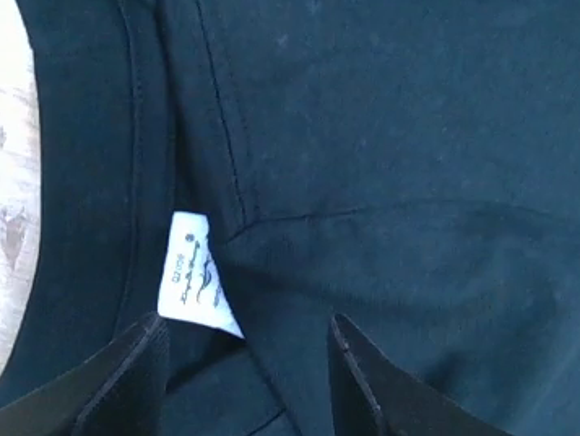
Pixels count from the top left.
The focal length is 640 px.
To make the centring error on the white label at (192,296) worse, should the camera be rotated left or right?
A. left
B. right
B.
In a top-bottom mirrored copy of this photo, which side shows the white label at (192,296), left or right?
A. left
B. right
A.
